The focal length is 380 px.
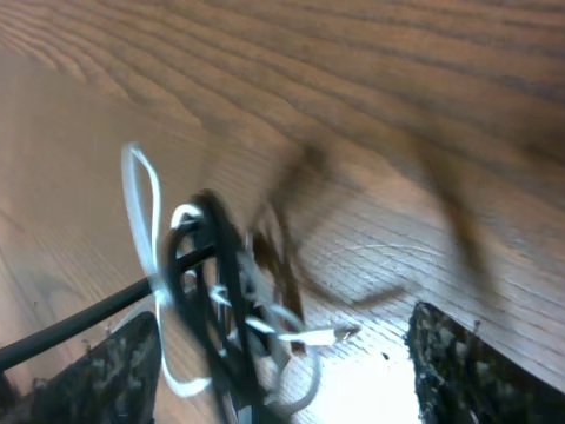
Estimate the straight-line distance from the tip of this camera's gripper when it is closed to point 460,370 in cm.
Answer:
4.3

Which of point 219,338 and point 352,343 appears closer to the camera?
point 352,343

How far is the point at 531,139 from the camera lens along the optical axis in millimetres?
138

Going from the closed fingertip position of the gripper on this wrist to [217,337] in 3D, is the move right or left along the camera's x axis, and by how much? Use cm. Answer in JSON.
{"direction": "left", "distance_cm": 3.4}

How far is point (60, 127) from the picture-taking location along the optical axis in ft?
1.182

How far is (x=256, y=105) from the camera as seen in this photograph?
8.44 inches

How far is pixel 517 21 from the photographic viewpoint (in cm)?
14.0

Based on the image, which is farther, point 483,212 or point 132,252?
point 132,252

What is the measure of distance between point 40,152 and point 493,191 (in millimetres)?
413

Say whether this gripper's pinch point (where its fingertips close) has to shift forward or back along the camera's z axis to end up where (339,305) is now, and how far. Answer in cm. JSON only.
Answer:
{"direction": "forward", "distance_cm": 9.1}

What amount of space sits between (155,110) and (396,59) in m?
0.173

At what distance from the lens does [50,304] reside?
384 mm

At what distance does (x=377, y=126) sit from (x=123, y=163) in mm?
208

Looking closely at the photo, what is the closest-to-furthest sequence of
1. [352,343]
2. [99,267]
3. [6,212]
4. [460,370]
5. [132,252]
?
[460,370], [352,343], [132,252], [99,267], [6,212]

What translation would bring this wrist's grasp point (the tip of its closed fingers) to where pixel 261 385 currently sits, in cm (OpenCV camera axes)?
(-1.0, 6.3, 12.0)

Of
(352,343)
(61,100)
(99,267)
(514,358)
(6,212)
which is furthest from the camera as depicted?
(6,212)

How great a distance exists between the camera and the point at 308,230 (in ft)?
0.640

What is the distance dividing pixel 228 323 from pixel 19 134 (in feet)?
1.208

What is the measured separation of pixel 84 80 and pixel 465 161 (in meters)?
0.319

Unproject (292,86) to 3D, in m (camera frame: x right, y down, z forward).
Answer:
(0.005, -0.065, 0.199)

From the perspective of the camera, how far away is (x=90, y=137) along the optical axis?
12.85 inches

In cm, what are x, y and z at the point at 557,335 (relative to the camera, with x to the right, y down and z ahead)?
(9.6, 4.3, 13.5)

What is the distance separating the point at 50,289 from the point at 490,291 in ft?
1.297

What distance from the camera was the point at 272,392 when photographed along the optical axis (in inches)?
8.33

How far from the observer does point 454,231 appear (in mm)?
154

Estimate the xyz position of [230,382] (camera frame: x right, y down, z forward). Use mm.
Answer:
(-29, 94, 211)
